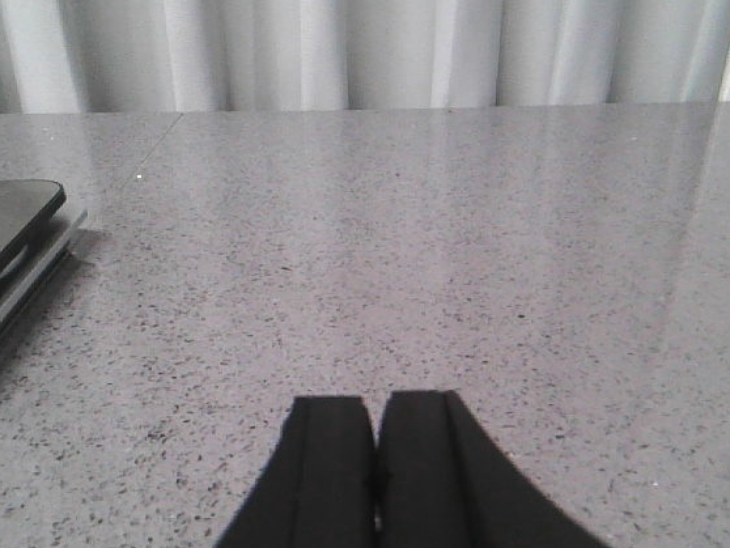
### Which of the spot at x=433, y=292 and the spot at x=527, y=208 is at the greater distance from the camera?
spot at x=527, y=208

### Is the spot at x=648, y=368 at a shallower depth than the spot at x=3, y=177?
Yes.

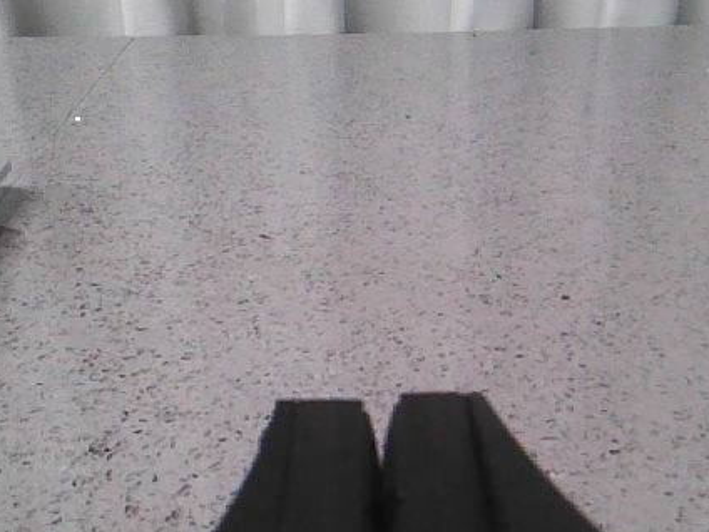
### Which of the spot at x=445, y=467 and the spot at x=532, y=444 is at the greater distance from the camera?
spot at x=532, y=444

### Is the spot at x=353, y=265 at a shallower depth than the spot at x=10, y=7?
Yes.

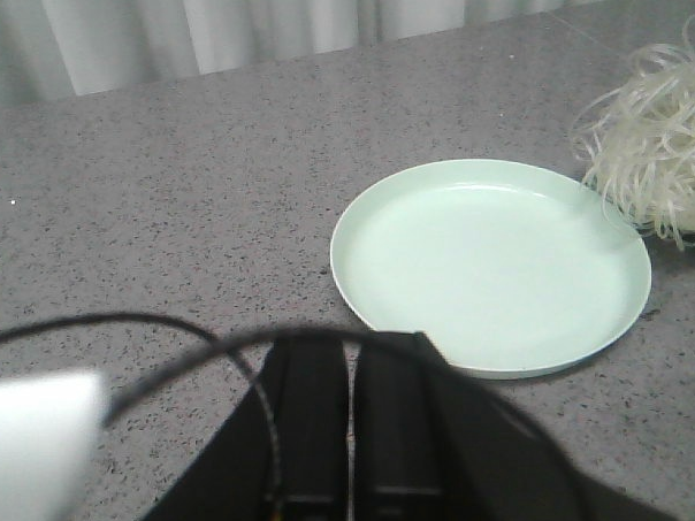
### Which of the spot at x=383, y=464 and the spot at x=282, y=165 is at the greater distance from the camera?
spot at x=282, y=165

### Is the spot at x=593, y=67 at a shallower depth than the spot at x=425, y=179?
No.

